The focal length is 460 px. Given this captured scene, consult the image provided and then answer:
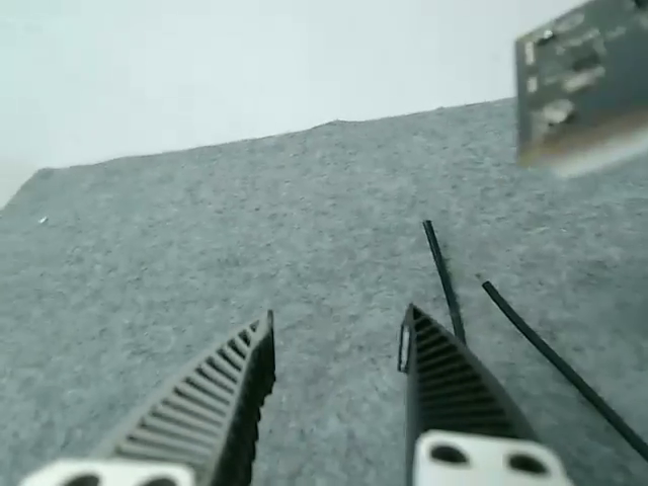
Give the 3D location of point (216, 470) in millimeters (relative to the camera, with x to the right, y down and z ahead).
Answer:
(-17, 37, 74)

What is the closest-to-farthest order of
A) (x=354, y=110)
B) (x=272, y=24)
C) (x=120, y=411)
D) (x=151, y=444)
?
(x=151, y=444), (x=120, y=411), (x=272, y=24), (x=354, y=110)

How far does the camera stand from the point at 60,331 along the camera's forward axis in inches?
13.07

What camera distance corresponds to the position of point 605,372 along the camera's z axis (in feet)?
0.733

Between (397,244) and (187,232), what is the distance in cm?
18.0

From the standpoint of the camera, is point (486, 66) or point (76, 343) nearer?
point (76, 343)

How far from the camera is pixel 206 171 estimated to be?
45.6 cm

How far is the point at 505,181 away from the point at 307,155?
179mm

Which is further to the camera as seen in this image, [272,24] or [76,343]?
[272,24]

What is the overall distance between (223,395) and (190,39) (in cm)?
41.7

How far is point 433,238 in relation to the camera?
0.945 feet

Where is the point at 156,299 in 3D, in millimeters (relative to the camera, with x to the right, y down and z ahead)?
(-121, 40, 335)

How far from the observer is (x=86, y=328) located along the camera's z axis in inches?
12.90

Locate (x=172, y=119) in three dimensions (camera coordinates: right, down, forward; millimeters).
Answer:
(-158, -131, 484)

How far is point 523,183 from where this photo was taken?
0.339 m

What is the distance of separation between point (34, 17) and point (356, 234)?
375 millimetres

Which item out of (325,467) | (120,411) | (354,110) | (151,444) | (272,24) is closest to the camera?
(151,444)

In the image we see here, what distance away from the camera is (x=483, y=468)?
0.231 ft

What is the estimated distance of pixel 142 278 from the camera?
0.355 meters

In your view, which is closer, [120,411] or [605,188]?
[120,411]

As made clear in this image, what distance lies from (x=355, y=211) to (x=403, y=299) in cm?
9.8

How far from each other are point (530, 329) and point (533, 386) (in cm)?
3.2

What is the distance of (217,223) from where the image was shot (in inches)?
15.21
